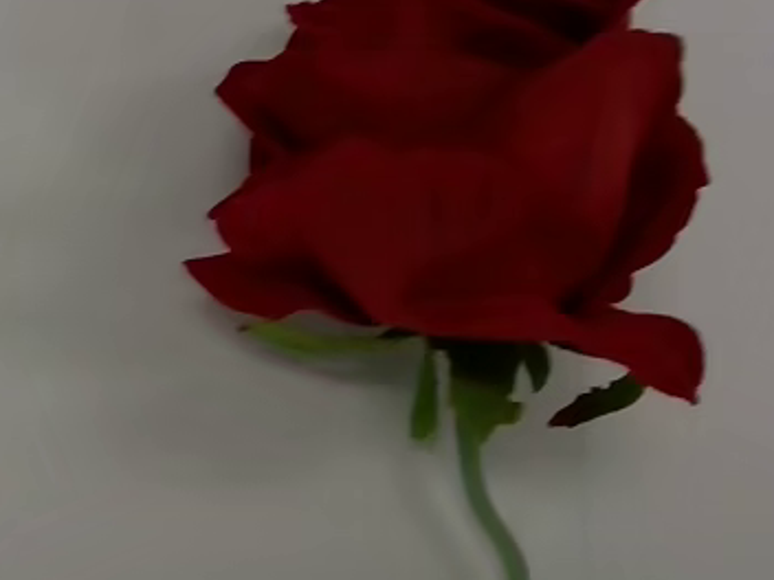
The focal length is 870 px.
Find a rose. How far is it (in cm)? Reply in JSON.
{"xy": [502, 141], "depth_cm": 11.9}
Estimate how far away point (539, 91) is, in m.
0.119
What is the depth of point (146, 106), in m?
0.173
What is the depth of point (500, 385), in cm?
18.0
